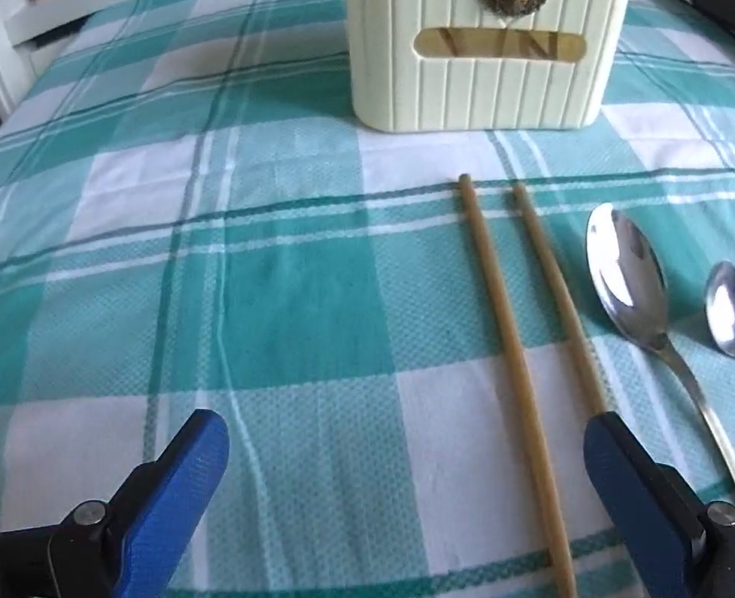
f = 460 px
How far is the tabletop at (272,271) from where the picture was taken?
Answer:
The camera is 205 millimeters from the tabletop at (272,271).
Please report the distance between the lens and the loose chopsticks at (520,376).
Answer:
Estimated at 165 millimeters.
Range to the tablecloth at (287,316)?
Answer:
I'd say 190 millimeters.
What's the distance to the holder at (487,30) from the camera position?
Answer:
It's 207 millimeters away.
